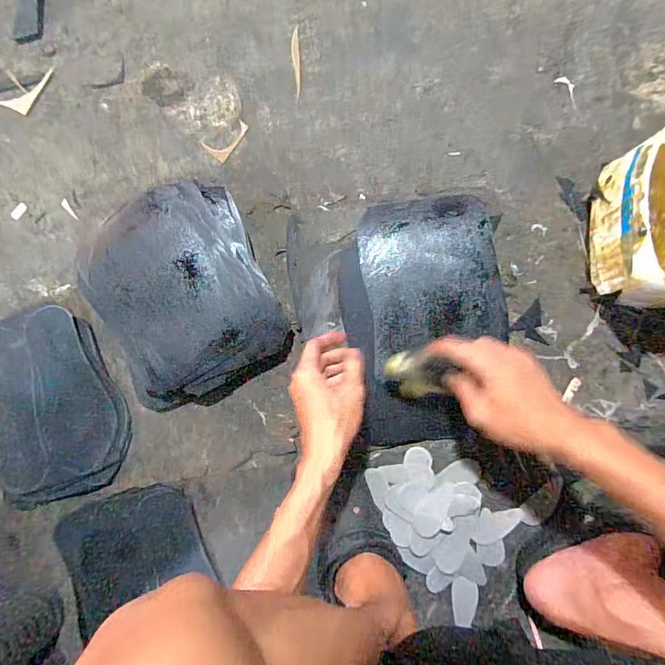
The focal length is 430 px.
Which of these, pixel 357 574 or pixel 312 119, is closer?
pixel 357 574

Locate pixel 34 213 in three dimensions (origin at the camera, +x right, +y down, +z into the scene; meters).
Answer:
(-0.460, -0.183, 0.625)

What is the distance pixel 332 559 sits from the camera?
49.4 centimetres

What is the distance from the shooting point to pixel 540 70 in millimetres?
605

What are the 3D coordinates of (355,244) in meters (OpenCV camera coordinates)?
(0.030, -0.120, 0.574)

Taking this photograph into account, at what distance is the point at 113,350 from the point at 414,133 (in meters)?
0.53

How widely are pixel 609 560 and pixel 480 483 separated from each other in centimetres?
14.1

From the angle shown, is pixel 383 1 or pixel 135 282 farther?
pixel 383 1

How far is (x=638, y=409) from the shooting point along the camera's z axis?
1.878ft

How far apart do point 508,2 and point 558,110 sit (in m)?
0.18

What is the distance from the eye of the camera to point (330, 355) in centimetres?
50.8

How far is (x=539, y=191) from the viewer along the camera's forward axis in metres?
0.60

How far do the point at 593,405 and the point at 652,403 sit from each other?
70 mm

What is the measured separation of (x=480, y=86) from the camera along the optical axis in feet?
2.00

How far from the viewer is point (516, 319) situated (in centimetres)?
58.6

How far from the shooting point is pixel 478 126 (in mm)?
608

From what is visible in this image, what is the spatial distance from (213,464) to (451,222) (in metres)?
0.46

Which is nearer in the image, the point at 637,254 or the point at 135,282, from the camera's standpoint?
the point at 637,254

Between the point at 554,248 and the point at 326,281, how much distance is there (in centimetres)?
31.5

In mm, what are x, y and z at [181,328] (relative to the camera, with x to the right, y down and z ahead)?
(-203, -6, 557)

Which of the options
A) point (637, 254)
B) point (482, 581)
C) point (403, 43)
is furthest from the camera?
point (403, 43)

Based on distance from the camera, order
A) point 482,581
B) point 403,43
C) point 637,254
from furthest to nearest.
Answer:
point 403,43
point 482,581
point 637,254

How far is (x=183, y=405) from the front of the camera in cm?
58.6
